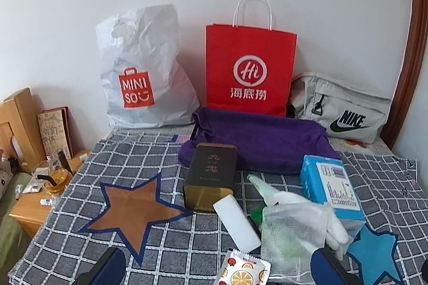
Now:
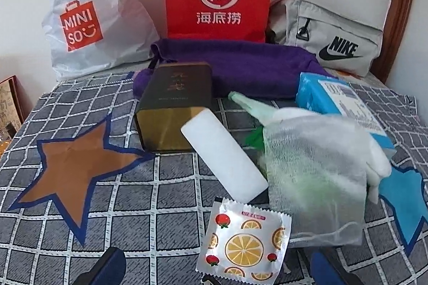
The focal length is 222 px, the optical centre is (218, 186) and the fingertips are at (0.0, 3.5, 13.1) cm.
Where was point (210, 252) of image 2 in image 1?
[222, 279]
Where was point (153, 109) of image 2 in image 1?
[195, 185]
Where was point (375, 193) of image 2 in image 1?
[339, 253]
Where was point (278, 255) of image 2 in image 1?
out of view
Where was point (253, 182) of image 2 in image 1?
[251, 242]
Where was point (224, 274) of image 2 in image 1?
out of view
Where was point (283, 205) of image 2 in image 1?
[268, 256]
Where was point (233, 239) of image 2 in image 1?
[236, 273]
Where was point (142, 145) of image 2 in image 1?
[185, 204]
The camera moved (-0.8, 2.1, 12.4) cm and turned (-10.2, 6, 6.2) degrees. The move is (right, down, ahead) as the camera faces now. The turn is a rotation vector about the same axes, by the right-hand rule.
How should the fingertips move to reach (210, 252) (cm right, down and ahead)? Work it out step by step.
Match in image 1: (222, 279)
Lens distortion: too large to triangulate
Estimated depth ≈ 16.8 cm
Right of the camera ≈ -0.6 cm
Down from the camera ≈ 5.2 cm
From the fingertips = (right, down, depth) − fingertips = (-0.6, 5.2, 16.8) − (0.0, 3.5, 13.1) = (-0.6, 1.7, 3.7) cm
Between the fingers? no
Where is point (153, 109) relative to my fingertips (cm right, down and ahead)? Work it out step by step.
Match in image 1: (195, 185)
Lens distortion: too large to triangulate
Estimated depth ≈ 20.0 cm
Right of the camera ≈ -6.4 cm
Down from the camera ≈ -7.5 cm
From the fingertips = (right, down, depth) − fingertips = (-6.4, -7.5, 20.0) − (0.0, 3.5, 13.1) = (-6.4, -11.0, 6.9) cm
Between the fingers? no
